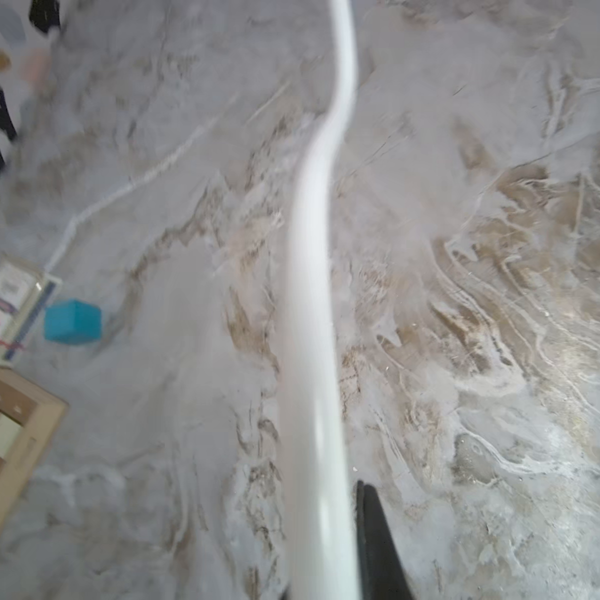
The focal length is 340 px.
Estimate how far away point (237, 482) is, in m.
0.26
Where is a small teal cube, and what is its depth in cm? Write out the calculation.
Position in the image: (71, 319)
Opposite edges: (73, 300), (73, 344)
Apparent size = 344 - 300 = 44 px
Real size ≈ 3.9 cm
Depth = focal length × real size / apparent size = 340 × 3.9 / 44 = 30.1 cm
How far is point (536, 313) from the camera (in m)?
0.27
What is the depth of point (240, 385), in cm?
28.2
